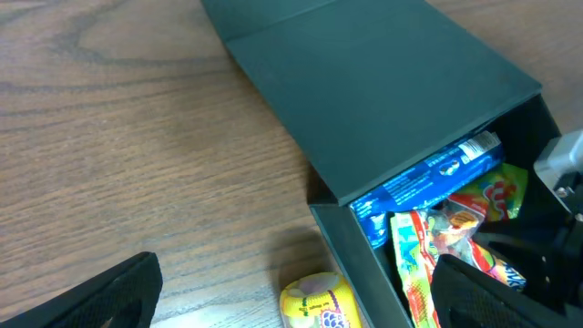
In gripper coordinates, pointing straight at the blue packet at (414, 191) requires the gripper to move down.
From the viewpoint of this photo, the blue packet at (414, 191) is 24.0 cm away.
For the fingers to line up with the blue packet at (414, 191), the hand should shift 9.8 cm right.
